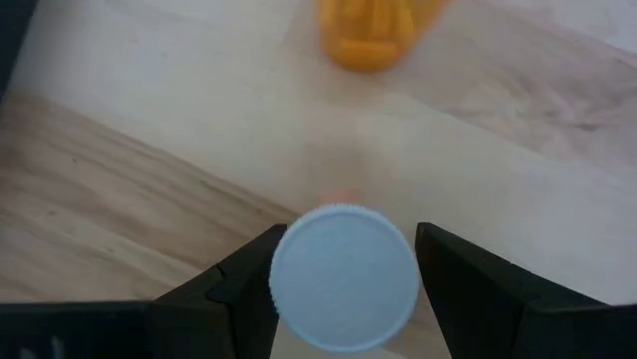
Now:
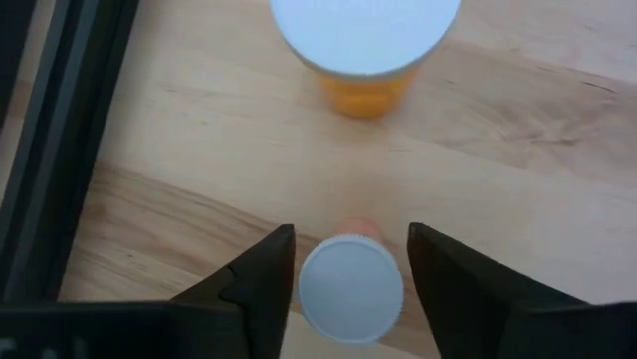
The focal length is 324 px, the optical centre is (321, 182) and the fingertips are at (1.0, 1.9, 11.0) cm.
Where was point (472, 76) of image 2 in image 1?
[493, 36]
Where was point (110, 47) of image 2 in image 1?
out of view
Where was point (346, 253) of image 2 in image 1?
[342, 227]
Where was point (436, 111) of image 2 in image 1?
[447, 72]
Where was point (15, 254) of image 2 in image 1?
out of view
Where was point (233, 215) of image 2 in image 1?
[189, 173]
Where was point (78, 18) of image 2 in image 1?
out of view
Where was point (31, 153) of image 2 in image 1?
out of view
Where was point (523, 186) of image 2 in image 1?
[533, 172]
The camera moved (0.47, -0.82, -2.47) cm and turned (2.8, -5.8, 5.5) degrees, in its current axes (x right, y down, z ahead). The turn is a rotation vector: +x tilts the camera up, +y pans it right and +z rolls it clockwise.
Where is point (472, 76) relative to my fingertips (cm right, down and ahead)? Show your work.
Match in image 1: (493, 36)
Lens distortion: small
Without the rotation = (493, 36) rotated by (-2.8, 5.8, -5.5) degrees = (518, 29)
Shift in y = 29 − 76 = -47 px
Pixels from centre = 29 − 182 = -153 px
Depth = (focal length × move down − pixels from centre × move ahead) / shift = (324 × (-0.82) − (-153) × (-2.47)) / (-47) = (-265.68 − 377.91) / (-47) = -643.59 / (-47) = 13.7 cm
Right of the camera = (x − centre x) × depth / focal length = (472 − 321) × 13.7 / 324 = 6.4 cm
Down from the camera = (y − centre y) × depth / focal length = (76 − 182) × 13.7 / 324 = -4.5 cm
From the fingertips = (right, down, depth) − fingertips = (6.4, -4.5, 13.7) − (1.0, 1.9, 11.0) = (5.4, -6.4, 2.7) cm
Between the fingers? no
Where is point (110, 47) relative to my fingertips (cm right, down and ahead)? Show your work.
Match in image 1: out of view, so can't triangulate
Estimated depth ≈ 15.0 cm
Right of the camera = (x − centre x) × depth / focal length = (110 − 321) × 15.0 / 324 = -9.8 cm
Down from the camera = (y − centre y) × depth / focal length = (47 − 182) × 15.0 / 324 = -6.2 cm
From the fingertips = (right, down, depth) − fingertips = (-9.8, -6.2, 15.0) − (1.0, 1.9, 11.0) = (-10.8, -8.1, 4.0) cm
Between the fingers? no
